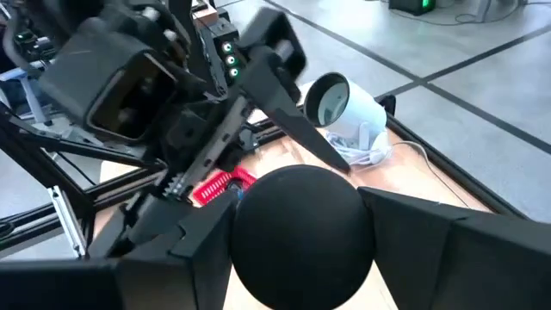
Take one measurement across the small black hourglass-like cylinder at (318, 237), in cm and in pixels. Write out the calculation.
Real size ≈ 4.4 cm
Edge pixels: (232, 236), (374, 238)
Apparent size = √((374 − 232)² + (238 − 236)²) = 142 px
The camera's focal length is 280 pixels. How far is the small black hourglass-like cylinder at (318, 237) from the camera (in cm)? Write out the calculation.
Depth = focal length × real size / apparent size = 280 × 4.4 / 142 = 8.7 cm
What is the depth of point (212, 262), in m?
0.073
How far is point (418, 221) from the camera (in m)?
0.069
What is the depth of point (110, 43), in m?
0.126
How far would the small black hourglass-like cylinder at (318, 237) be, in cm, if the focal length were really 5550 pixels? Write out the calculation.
Depth = focal length × real size / apparent size = 5550 × 4.4 / 142 = 172.0 cm
